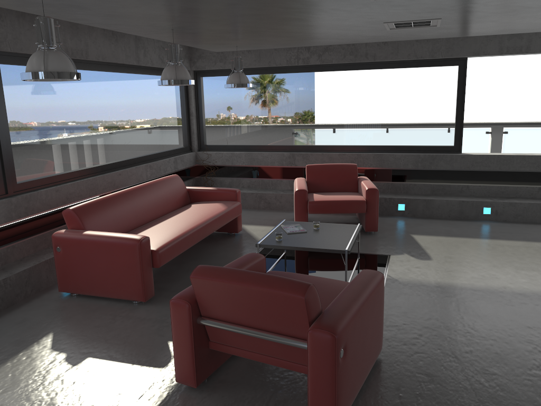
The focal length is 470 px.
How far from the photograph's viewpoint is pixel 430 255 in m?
5.72

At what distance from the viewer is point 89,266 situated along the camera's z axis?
4.58 metres

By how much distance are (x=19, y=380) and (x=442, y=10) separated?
454 cm

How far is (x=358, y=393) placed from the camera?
309cm

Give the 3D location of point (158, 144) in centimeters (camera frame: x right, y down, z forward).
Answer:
(-189, -99, 791)

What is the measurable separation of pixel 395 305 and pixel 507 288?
1231 mm

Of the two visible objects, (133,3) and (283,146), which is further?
(283,146)

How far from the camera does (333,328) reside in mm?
2590

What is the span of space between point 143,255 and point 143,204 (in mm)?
1458

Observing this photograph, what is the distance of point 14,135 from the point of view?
5.10 meters

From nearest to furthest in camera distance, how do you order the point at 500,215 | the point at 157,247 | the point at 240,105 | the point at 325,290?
1. the point at 325,290
2. the point at 157,247
3. the point at 500,215
4. the point at 240,105

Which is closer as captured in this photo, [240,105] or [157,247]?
[157,247]

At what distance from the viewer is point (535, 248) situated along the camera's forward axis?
5863mm

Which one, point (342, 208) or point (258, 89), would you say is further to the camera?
point (258, 89)

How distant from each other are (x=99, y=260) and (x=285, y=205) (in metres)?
4.14

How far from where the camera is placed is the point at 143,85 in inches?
292

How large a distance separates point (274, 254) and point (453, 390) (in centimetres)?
309

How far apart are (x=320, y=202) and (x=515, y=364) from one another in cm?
350

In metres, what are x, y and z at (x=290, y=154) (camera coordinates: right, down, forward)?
(0.36, -0.86, 8.33)

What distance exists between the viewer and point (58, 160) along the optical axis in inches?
226

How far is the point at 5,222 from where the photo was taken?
4856mm

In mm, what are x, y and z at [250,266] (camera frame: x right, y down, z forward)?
(-159, 492, 3652)

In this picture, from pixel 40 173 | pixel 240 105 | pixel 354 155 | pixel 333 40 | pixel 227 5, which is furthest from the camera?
pixel 240 105
